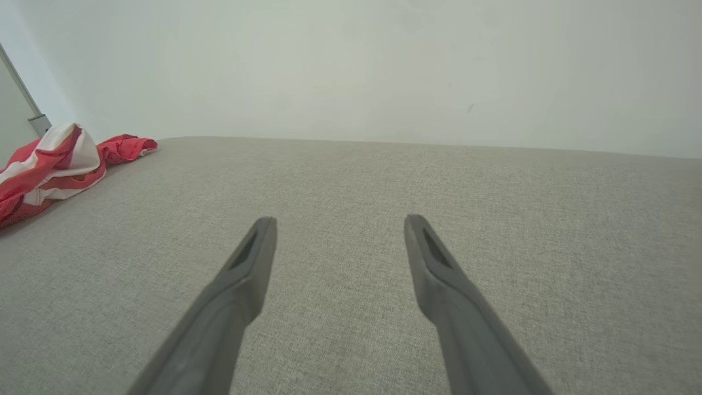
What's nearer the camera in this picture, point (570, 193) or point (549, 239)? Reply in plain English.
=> Point (549, 239) is closer.
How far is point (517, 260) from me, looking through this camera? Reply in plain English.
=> Somewhere near 20.3 centimetres.
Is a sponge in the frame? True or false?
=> False
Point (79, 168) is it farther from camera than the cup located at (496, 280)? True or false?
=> I can't spot any cup.
